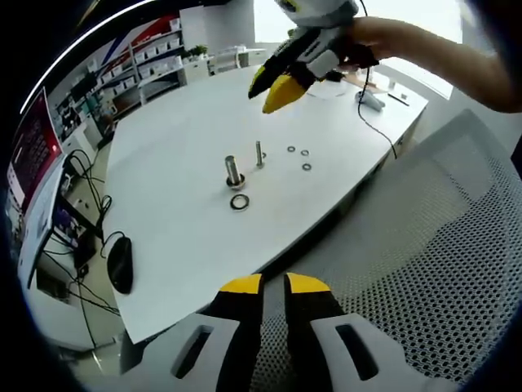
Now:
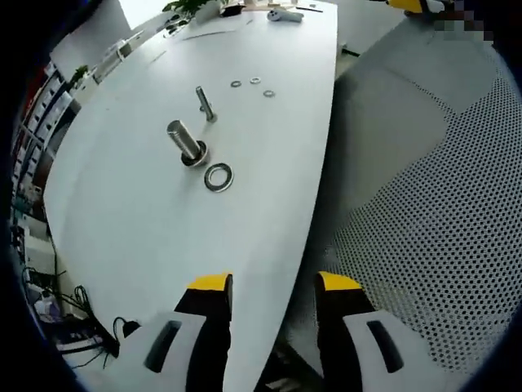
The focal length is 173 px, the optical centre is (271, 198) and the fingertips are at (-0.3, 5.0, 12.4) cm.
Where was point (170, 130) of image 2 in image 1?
[227, 160]
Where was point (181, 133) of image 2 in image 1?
[232, 165]
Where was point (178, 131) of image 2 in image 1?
[230, 163]
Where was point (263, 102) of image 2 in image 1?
[300, 171]
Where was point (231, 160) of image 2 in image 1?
[253, 197]
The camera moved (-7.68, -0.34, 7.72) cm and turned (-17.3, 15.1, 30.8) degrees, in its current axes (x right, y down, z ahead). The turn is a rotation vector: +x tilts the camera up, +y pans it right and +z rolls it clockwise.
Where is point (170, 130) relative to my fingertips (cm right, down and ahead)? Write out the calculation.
In image 1: (227, 160)
Lens distortion: too large to triangulate
Depth by eye: about 13.8 cm
Right of the camera: about -9.7 cm
Down from the camera: about -6.6 cm
Offset = (right, down, depth) - fingertips = (-9.7, -6.6, 13.8) - (-0.3, 5.0, 12.4) = (-9.4, -11.6, 1.4) cm
Would the fingertips close on that exact spot? no
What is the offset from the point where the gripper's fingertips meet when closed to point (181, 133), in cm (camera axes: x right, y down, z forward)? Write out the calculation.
In image 1: (232, 165)
Lens distortion: too large to triangulate
Depth by eye: about 14.6 cm
Right of the camera: about -8.9 cm
Down from the camera: about -6.4 cm
Offset = (right, down, depth) - fingertips = (-8.9, -6.4, 14.6) - (-0.3, 5.0, 12.4) = (-8.6, -11.4, 2.2) cm
Would the fingertips close on that exact spot? no
